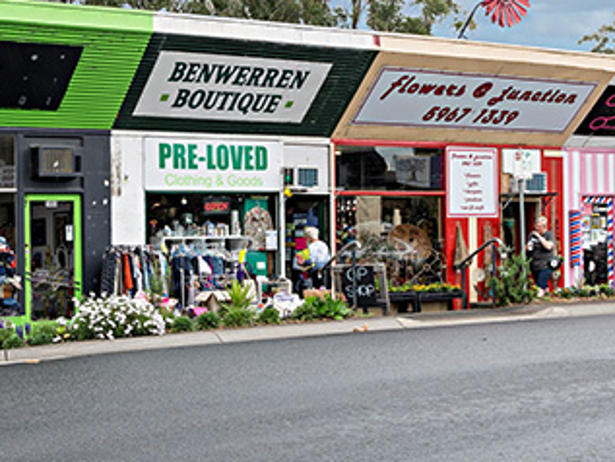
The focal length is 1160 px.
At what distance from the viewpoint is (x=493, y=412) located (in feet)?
31.5

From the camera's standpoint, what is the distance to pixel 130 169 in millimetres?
19391

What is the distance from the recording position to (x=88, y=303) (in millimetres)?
17584

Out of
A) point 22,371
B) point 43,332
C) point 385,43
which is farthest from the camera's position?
point 385,43

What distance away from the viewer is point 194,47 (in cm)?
1930

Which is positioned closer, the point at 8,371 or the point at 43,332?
the point at 8,371

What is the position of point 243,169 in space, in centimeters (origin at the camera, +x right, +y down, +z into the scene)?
(-115, -109, 2065)

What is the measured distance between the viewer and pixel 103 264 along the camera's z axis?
1876 centimetres

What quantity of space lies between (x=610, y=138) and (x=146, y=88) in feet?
38.2

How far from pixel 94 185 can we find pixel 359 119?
558 centimetres

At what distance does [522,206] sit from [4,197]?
11.2m

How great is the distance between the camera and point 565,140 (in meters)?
25.3

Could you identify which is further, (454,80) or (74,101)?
(454,80)

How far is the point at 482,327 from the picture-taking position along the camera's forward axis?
711 inches

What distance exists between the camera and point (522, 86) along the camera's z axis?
23.5 meters

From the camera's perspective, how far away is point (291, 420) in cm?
938

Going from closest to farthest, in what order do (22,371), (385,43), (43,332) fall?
(22,371) → (43,332) → (385,43)

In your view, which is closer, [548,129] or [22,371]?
[22,371]

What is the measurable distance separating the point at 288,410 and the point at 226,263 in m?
10.5

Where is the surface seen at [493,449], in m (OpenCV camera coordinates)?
(1.29, 1.52, 8.13)

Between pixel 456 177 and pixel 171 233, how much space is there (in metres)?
6.47

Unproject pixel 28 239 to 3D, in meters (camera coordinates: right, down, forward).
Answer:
(-4.41, 0.13, 18.16)

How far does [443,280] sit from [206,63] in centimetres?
676
